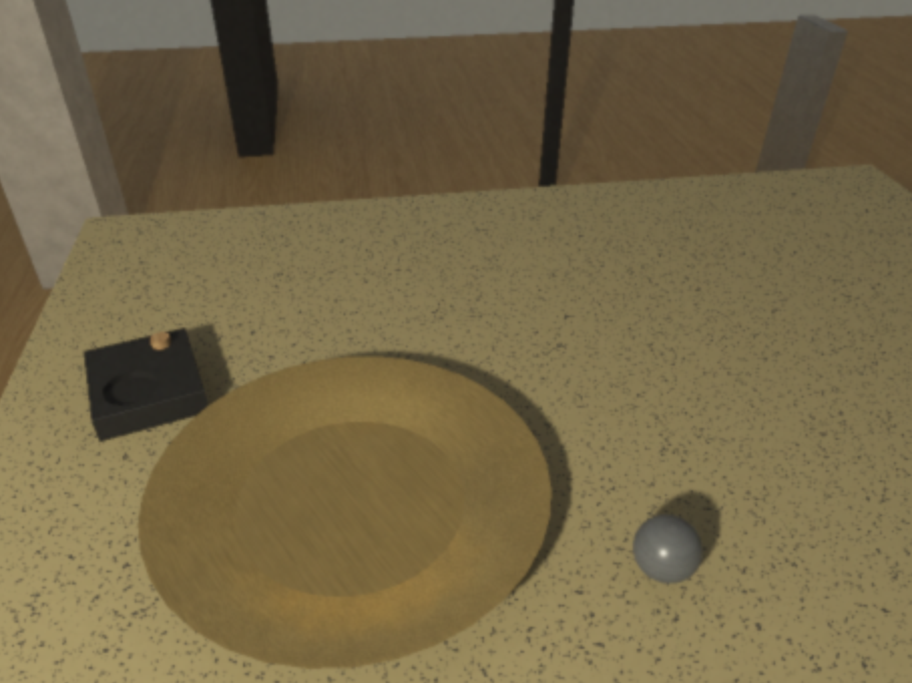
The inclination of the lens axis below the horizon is 37 deg.
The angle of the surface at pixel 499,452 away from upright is 69 deg.
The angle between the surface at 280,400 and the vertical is 69 deg.
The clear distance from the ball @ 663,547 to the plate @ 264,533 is 5 centimetres.
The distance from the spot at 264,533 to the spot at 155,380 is 17 centimetres.
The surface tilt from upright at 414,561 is 89 deg.
